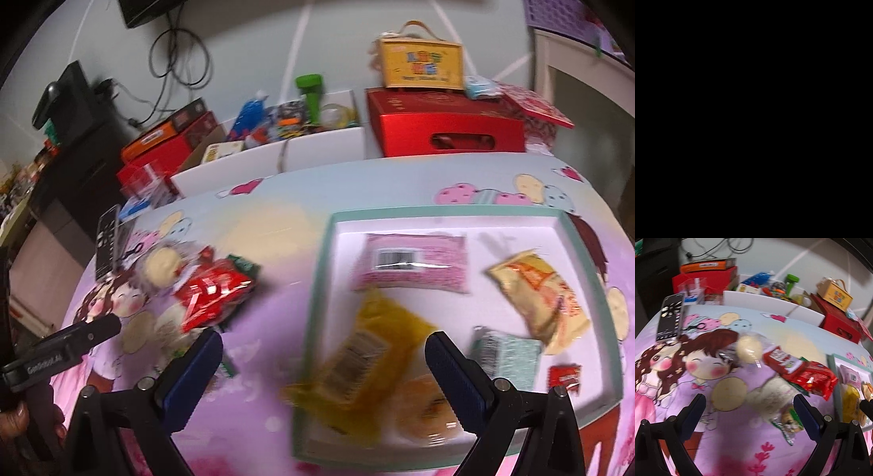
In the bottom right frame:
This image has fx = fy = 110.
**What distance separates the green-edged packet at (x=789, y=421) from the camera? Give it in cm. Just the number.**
15.4

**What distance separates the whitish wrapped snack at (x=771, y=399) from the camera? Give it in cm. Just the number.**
17.7

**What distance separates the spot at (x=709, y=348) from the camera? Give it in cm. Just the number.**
22.9

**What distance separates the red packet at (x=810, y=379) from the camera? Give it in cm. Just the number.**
17.5

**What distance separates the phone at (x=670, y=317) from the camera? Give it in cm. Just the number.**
23.3

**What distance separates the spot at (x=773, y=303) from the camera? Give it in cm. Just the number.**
37.2

